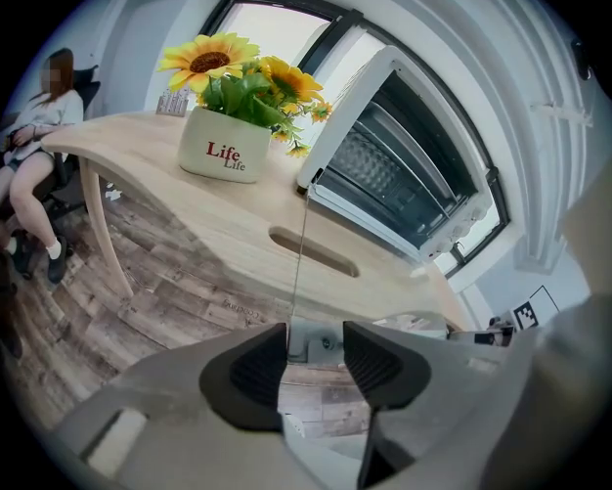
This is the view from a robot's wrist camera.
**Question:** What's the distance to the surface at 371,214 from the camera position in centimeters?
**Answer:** 27.8

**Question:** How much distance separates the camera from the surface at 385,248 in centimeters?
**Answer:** 28.9

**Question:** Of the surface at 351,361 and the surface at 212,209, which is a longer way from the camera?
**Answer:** surface at 212,209

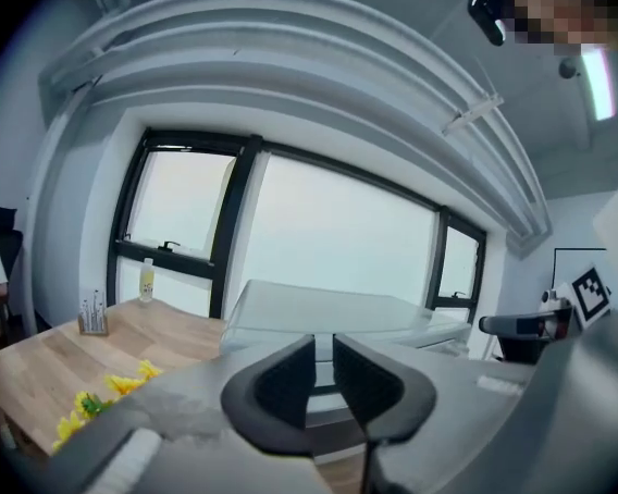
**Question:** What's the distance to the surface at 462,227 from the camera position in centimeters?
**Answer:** 127.3

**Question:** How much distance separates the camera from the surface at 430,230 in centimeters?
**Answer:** 125.6

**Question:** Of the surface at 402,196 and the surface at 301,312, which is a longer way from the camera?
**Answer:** surface at 402,196

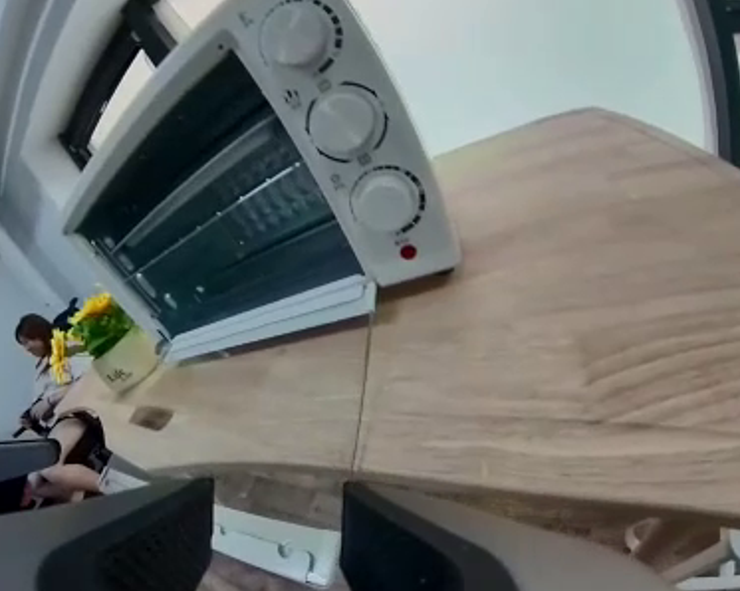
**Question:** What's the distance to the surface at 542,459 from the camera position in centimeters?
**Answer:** 12.8

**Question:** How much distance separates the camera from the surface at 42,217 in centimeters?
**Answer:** 105.2

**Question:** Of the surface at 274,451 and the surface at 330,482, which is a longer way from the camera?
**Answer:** surface at 274,451

